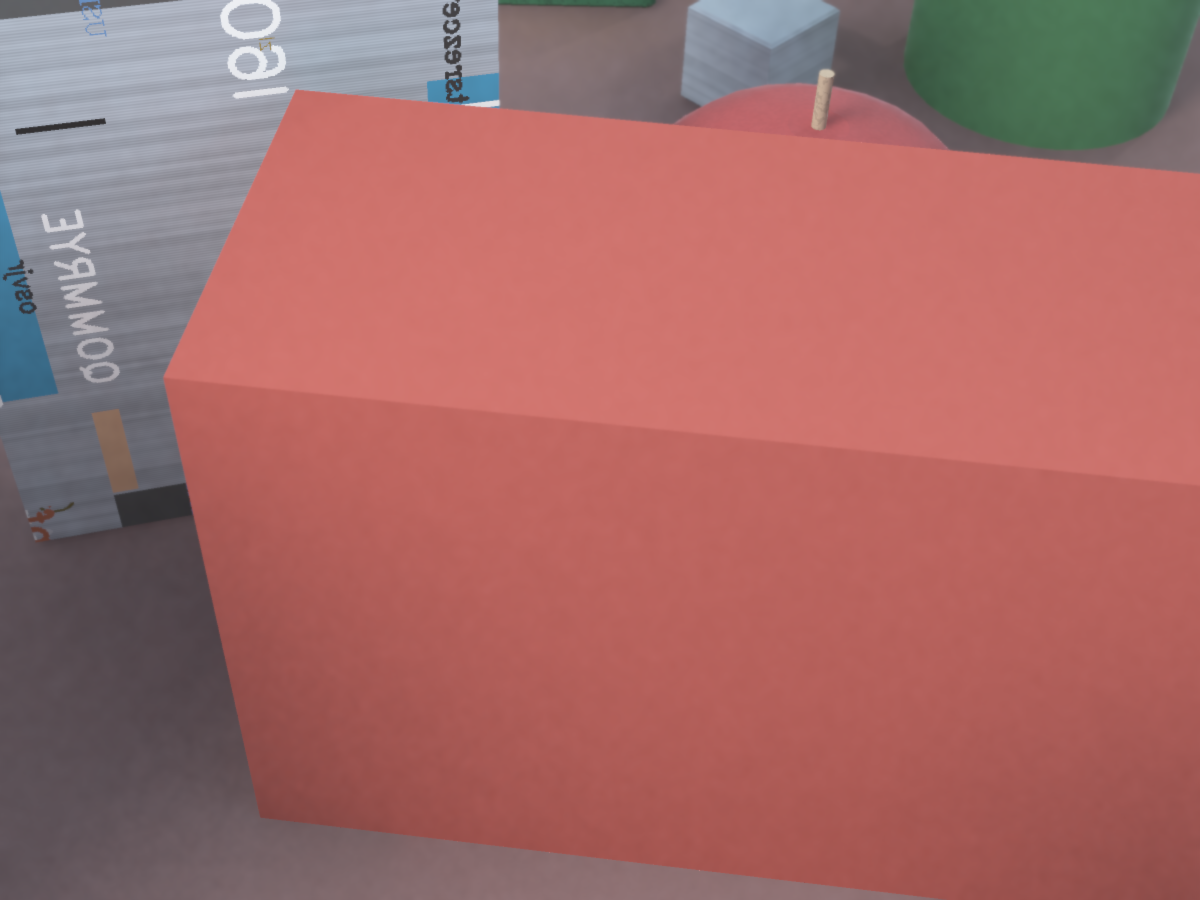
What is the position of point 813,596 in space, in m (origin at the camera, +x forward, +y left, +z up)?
(0.193, -0.026, -0.018)

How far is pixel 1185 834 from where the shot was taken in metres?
0.22

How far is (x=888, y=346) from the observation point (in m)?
0.19

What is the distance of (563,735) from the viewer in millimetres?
220

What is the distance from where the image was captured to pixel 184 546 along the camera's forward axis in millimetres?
283

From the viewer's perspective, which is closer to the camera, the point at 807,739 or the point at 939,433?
the point at 939,433

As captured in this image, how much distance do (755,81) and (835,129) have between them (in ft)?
0.37

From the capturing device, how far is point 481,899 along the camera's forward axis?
236 mm

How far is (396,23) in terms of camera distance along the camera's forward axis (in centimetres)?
23.0

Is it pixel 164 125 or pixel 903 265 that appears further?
pixel 164 125

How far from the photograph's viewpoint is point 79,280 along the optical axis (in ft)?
0.81

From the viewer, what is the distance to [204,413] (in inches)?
7.18

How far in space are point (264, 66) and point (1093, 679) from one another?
143 millimetres

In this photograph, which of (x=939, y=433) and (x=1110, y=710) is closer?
(x=939, y=433)

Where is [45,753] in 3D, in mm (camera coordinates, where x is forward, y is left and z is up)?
(252, 89, -49)

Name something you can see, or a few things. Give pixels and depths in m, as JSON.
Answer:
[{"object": "cube", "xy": [755, 45], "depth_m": 0.366}]

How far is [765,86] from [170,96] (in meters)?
0.11

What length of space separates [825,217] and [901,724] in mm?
68
